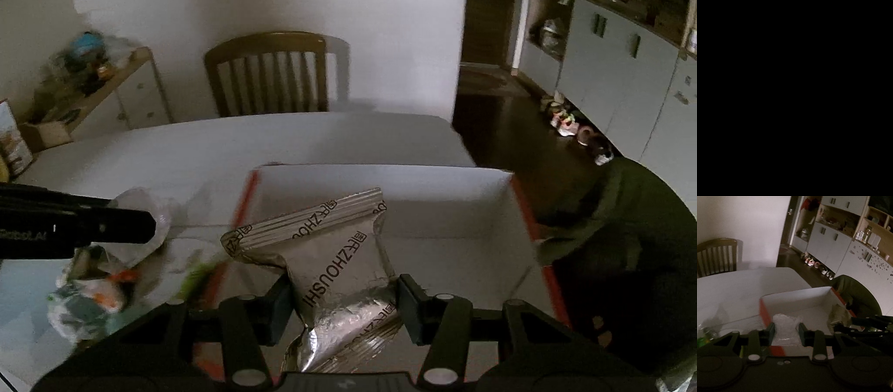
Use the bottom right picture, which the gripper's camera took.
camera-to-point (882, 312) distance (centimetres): 140.5
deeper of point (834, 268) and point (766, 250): point (834, 268)
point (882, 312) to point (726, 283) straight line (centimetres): 201.4
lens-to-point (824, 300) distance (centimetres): 46.4
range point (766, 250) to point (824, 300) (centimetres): 105.4
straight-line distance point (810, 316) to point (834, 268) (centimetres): 187.5
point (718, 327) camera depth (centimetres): 29.0
